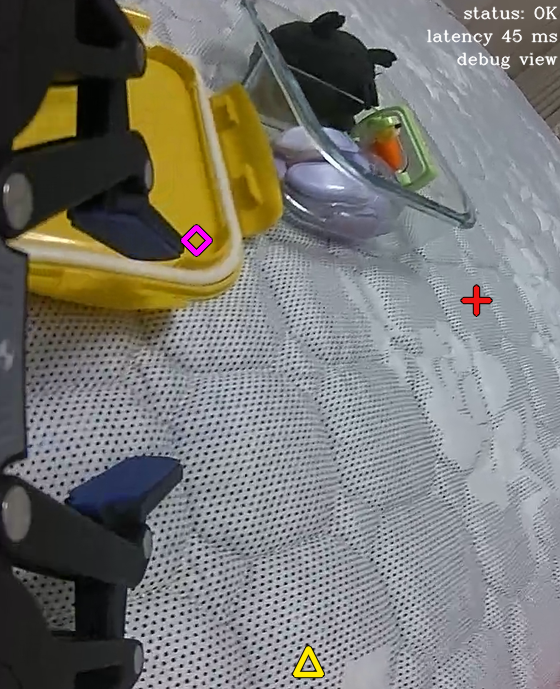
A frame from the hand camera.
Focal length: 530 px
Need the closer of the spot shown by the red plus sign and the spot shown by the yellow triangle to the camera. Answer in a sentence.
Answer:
That would be the spot shown by the yellow triangle.
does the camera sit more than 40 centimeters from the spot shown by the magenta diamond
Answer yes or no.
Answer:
no
